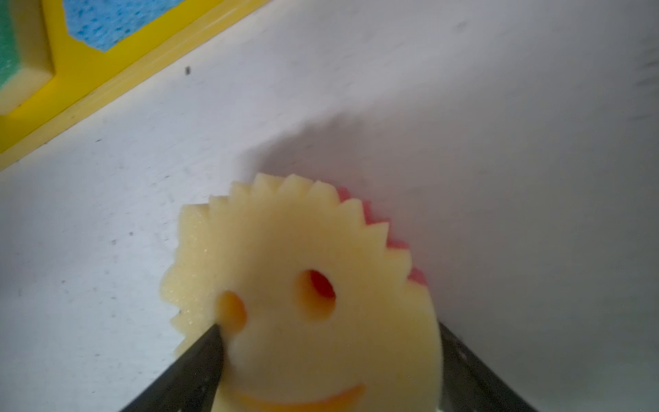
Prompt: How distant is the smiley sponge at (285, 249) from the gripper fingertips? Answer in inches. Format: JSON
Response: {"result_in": 1.7}

